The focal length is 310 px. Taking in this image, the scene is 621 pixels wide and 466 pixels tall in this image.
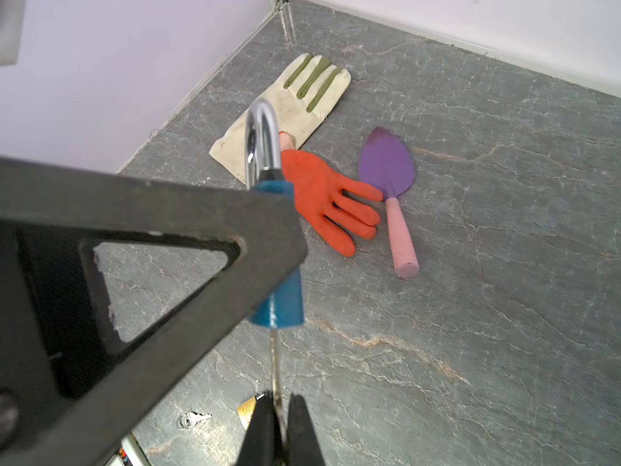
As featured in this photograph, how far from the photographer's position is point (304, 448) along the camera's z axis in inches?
2.56

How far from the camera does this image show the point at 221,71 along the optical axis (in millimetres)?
602

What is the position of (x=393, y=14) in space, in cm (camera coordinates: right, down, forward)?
(14.4, -36.9, 58.1)

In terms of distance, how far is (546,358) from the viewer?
1.102 feet

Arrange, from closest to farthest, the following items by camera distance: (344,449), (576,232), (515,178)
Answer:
(344,449) → (576,232) → (515,178)

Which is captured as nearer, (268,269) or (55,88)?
(268,269)

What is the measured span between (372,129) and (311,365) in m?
0.33

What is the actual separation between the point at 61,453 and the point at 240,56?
0.68 meters

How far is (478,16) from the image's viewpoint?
0.51 m

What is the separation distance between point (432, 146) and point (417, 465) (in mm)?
365

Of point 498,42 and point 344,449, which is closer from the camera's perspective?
point 344,449

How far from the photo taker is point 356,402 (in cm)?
33.7

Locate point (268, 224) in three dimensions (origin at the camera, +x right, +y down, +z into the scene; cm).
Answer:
(-1.0, -0.2, 6.9)

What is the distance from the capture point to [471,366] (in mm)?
340

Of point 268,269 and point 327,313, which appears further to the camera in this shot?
point 327,313

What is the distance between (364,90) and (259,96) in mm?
179

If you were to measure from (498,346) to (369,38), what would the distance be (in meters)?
0.50

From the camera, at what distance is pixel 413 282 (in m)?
0.38

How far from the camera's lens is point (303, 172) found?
444mm

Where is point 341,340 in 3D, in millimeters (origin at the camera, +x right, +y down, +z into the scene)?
(34, 119, 365)

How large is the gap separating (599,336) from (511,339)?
7.8 centimetres

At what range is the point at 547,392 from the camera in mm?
324

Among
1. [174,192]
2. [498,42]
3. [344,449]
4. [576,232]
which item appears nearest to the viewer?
[174,192]
